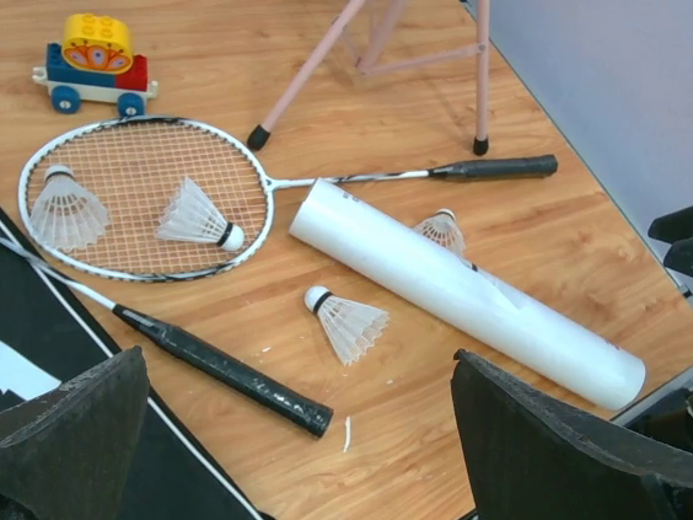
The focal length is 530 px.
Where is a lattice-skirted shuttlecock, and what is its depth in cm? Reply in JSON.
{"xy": [68, 212], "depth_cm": 45.5}
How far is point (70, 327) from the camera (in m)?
0.430
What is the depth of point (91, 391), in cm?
11.1
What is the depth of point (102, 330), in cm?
44.4
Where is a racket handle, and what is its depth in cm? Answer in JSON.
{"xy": [311, 414], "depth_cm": 45.4}
